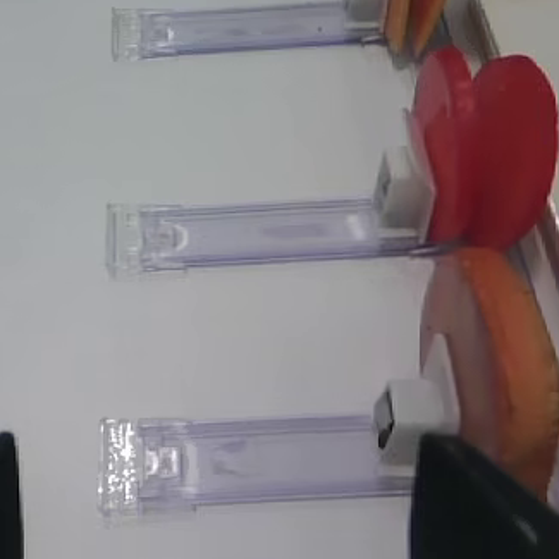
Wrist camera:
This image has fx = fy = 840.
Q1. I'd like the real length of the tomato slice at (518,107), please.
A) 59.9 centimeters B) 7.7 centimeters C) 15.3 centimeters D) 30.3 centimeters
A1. B) 7.7 centimeters

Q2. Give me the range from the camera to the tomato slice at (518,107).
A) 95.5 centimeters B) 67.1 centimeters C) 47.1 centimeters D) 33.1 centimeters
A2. D) 33.1 centimeters

